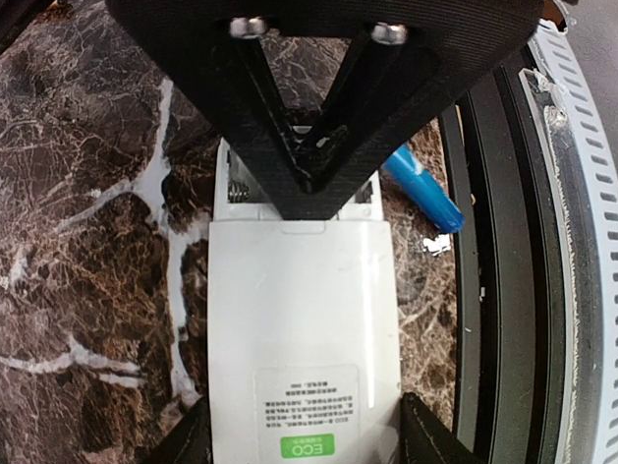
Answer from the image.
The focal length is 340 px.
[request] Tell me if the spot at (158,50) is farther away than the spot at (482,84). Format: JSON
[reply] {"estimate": false}
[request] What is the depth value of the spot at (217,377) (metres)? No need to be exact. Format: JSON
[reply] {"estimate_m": 0.08}
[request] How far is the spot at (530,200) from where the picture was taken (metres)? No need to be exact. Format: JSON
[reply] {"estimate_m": 0.13}
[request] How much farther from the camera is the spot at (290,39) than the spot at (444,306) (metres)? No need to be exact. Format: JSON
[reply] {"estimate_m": 0.02}
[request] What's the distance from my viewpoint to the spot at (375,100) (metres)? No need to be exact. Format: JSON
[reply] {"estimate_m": 0.07}
